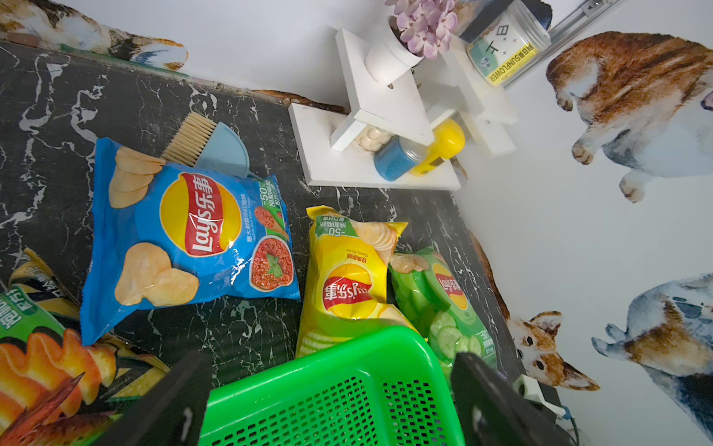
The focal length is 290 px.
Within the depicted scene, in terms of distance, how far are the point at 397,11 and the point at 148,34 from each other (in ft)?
1.08

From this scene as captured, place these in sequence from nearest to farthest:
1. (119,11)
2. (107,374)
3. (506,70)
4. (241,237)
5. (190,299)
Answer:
(107,374) < (190,299) < (241,237) < (119,11) < (506,70)

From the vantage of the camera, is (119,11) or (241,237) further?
(119,11)

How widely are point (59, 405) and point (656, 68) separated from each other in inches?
34.32

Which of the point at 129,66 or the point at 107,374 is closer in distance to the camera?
the point at 107,374

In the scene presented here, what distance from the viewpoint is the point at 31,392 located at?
0.17 metres

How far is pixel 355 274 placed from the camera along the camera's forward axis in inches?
14.34

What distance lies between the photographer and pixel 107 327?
21.2 cm

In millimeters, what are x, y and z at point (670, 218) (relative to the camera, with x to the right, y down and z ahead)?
(527, -9, 528)

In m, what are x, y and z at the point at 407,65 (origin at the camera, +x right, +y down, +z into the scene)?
(0.067, -0.199, 0.379)

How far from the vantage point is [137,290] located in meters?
0.22

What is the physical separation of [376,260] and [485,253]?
48.4 cm

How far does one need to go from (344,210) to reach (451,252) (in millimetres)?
288

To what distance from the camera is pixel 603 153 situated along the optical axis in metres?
0.58

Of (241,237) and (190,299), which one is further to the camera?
(241,237)

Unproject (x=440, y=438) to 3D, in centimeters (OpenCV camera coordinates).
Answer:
(9.5, 23.2, 35.4)

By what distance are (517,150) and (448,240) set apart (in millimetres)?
260

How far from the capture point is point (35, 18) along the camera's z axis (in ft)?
0.96

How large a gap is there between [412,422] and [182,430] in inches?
14.57

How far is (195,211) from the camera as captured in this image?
259 mm

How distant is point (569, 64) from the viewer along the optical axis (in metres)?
0.61

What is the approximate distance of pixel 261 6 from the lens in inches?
14.48

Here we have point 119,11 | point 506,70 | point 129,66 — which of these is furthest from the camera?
point 506,70
